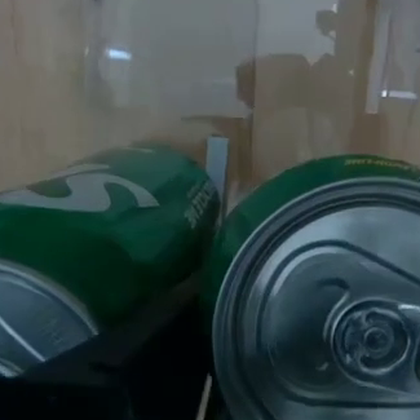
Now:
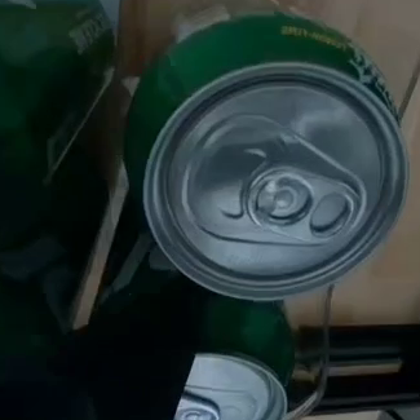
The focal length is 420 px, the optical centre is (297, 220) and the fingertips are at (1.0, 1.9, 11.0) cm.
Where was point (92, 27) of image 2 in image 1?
[201, 199]
